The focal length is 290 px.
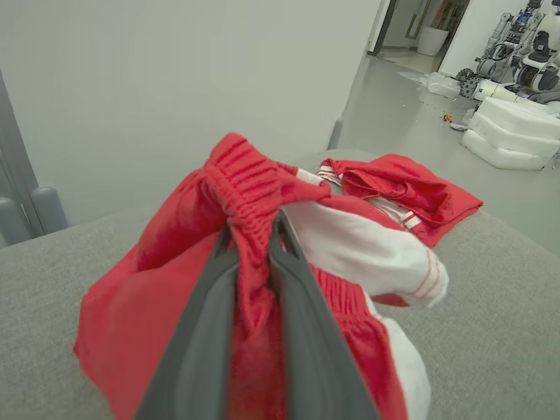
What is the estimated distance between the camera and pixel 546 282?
37.7 centimetres

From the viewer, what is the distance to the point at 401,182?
406 mm

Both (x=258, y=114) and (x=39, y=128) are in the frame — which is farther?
(x=258, y=114)

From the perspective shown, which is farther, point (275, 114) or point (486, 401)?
point (275, 114)

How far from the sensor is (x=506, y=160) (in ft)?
5.684

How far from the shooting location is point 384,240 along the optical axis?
119mm

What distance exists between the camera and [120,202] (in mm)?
612

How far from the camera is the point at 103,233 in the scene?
0.278m

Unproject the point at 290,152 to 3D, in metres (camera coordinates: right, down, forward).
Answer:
(0.037, -0.195, 0.968)

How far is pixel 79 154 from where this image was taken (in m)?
0.489

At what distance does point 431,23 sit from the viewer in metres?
4.261

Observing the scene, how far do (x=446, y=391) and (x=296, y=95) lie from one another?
0.760m

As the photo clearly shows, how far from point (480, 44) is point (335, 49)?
3.370 m

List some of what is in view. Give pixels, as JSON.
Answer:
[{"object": "garment", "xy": [247, 192]}]

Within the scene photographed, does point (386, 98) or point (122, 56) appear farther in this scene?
point (386, 98)

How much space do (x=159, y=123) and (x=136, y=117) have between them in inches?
2.04

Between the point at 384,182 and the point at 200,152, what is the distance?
45.7 centimetres

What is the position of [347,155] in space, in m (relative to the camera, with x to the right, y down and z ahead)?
(0.133, -0.108, 0.576)
